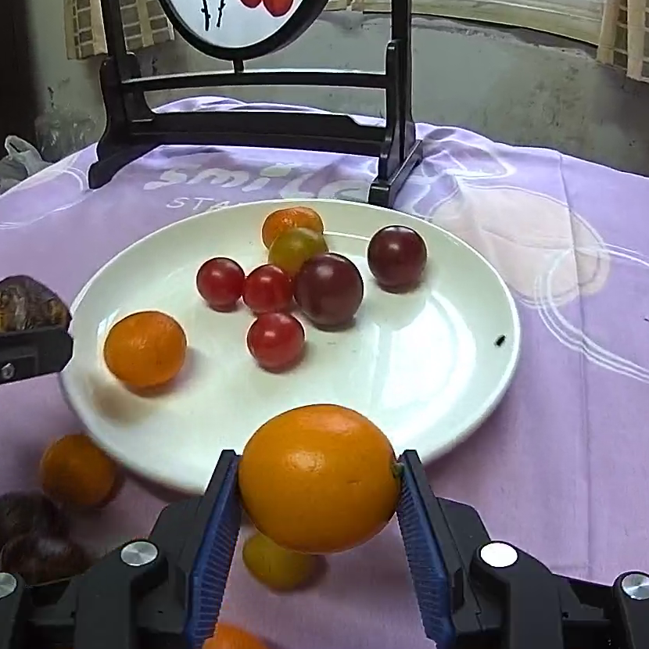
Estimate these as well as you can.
(1) If the dark brown fruit @ (7, 517) were moved halfway toward the red tomato @ (277, 336), would it then be right of the red tomato @ (277, 336) in the camera's view?
Solution: no
(2) In the OpenGL convention, where the camera looks down the negative z axis, which object has the more negative z value, the red tomato @ (277, 336) or the orange @ (320, 488)?
Solution: the red tomato
(3) If the arm carries something sideways from the red tomato @ (277, 336) to the dark brown fruit @ (7, 517), which direction does it move across the picture, left or right?
Solution: left
